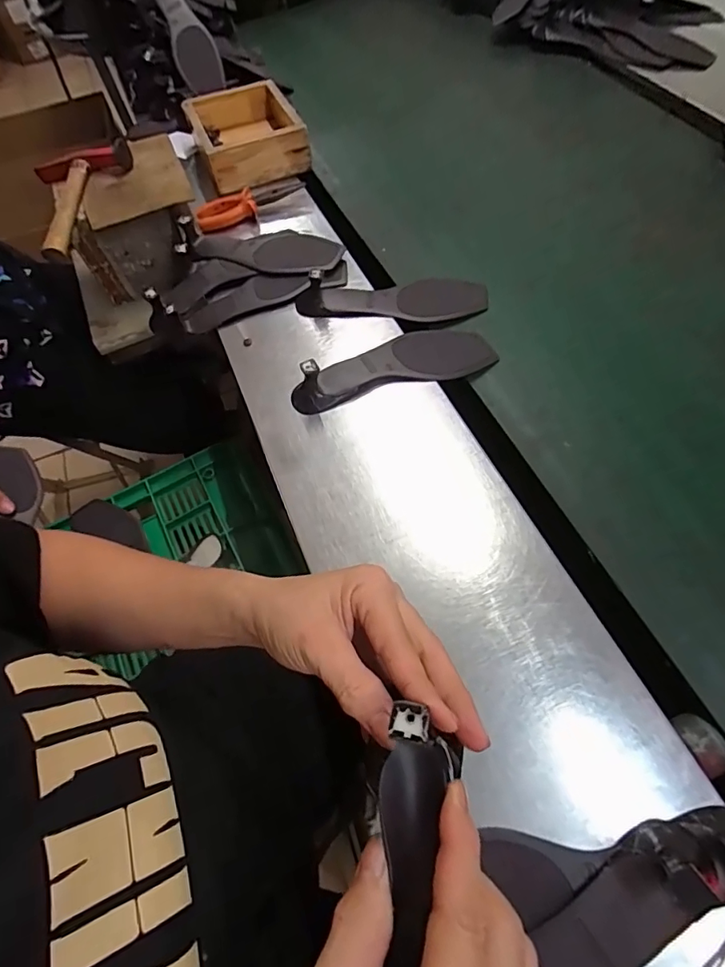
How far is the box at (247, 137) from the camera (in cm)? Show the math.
Opposite edges: (199, 150), (301, 118)
Real span ≈ 16.3 cm
Apparent span = √((301 − 199)² + (150 − 118)²) = 107 px
Focal length ≈ 490 px
Distance from the camera = focal length × real span / apparent span = 490 × 16.3 / 107 = 74.6 cm
